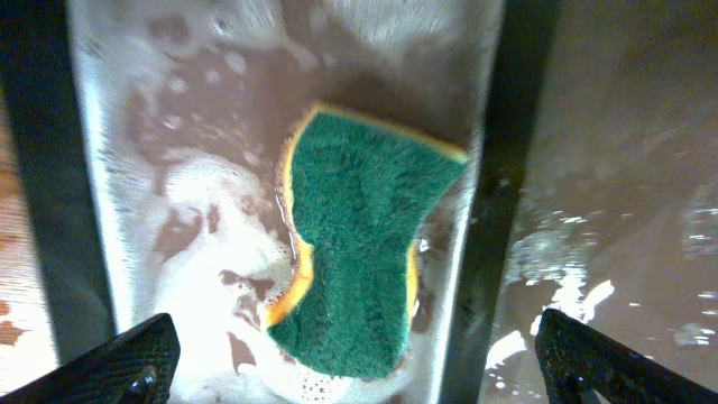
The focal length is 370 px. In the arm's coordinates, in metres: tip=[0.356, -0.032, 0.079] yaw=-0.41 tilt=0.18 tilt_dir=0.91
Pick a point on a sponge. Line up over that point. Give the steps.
Sponge: pixel (359, 258)
Where the gripper would land: (352, 244)
Offset right in the picture ~ 0.003 m
Offset up in the picture ~ -0.006 m
Picture right, in the arm's axes = (cos(yaw), sin(yaw)) = (cos(-0.41), sin(-0.41)) = (0.917, -0.399)
Picture up, in the arm's axes = (-sin(yaw), cos(yaw)) = (0.399, 0.917)
Move = offset right * picture right + offset up * picture up = 0.003 * (0.917, -0.399) + (-0.006) * (0.399, 0.917) = (0.000, -0.007) m
Goal = tip + move = (0.356, -0.032) + (0.000, -0.007) = (0.356, -0.039) m
Distance to move = sqrt(0.000**2 + (-0.007)**2) = 0.007 m
Lined up before moving (within 0.02 m)? 0.007 < 0.02, so yes
